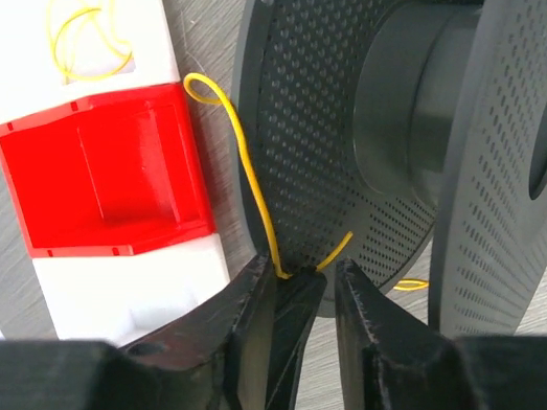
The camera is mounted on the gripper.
Q1. In this photo, does point (230, 199) lie less than 700 millimetres from the point the shot was taken from? (Y/N)
A1. Y

Q2. how far point (377, 141) from point (142, 349)
(Unit: millimetres)
A2. 116

Q3. What depth would a depth sensor at the camera report for point (332, 152) (millimetres)?
A3. 162

Q4. Depth reading at point (54, 268) (millimetres)?
A4. 439

